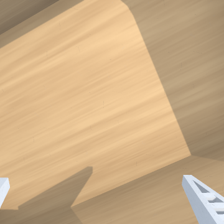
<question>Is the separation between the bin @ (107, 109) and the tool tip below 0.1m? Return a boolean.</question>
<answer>True</answer>
